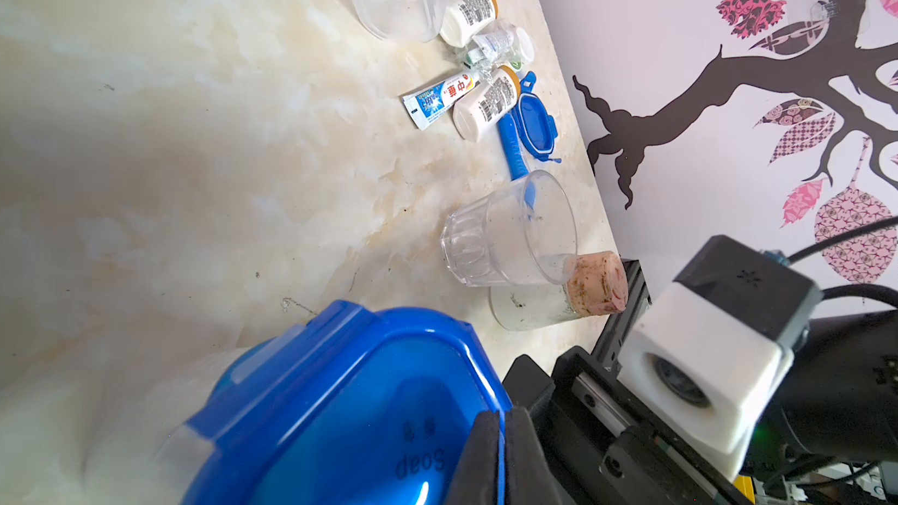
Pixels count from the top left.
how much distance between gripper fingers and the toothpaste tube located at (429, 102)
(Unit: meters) 0.282 meters in a straight line.
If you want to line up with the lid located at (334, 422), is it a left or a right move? Left!
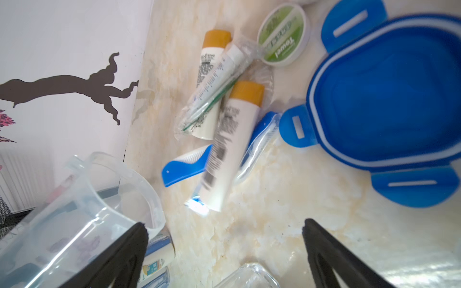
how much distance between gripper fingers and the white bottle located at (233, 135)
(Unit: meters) 0.089 meters in a straight line.
